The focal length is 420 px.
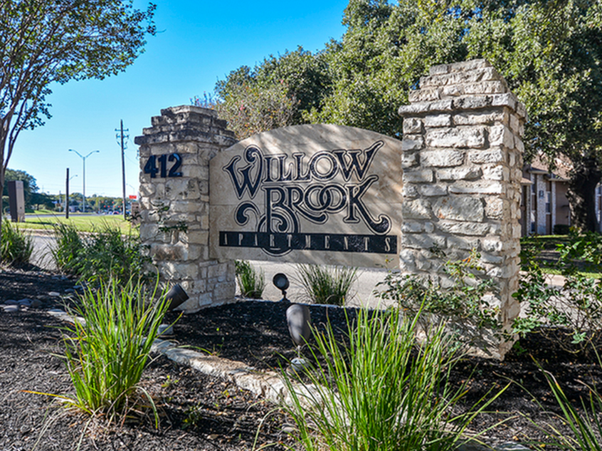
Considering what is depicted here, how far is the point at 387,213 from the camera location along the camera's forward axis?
4348 millimetres

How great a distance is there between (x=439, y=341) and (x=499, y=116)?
2352mm

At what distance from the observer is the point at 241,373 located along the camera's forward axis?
3.10 metres

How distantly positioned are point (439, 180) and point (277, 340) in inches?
85.3

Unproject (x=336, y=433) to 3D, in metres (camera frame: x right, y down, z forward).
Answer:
(0.15, 0.91, 1.85)

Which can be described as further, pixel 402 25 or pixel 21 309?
pixel 402 25

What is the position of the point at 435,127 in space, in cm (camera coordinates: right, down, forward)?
(122, -89, 385)

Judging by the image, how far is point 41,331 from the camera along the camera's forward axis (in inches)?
156

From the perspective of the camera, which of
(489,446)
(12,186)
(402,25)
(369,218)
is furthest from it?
(12,186)

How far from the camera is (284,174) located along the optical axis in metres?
4.91

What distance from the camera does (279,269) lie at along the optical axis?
33.7 ft

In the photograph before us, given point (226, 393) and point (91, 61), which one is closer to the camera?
point (226, 393)

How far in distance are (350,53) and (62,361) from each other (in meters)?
11.2

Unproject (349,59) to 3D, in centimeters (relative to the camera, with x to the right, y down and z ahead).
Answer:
(139, -475, 1216)

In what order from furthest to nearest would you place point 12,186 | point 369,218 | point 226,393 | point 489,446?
point 12,186 > point 369,218 > point 226,393 > point 489,446

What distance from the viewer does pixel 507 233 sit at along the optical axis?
371 cm

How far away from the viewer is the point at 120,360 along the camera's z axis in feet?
7.95

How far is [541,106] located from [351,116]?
4191 millimetres

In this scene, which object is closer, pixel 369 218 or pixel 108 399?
pixel 108 399

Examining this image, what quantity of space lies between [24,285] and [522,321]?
6.50m

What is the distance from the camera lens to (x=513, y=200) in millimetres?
3916

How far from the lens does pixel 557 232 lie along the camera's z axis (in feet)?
67.8

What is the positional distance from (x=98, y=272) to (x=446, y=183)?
4.05 meters
